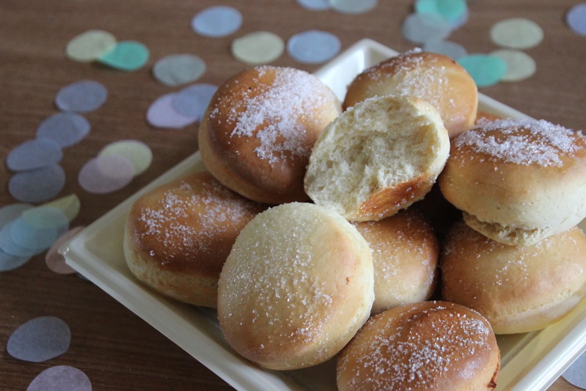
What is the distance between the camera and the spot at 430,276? About 12.4 inches.
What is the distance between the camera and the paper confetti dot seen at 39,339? About 13.6 inches.
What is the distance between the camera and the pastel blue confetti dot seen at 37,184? About 16.3 inches.
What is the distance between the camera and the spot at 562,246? About 12.1 inches.
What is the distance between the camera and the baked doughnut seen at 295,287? About 11.2 inches.
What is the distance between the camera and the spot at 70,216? About 15.6 inches.
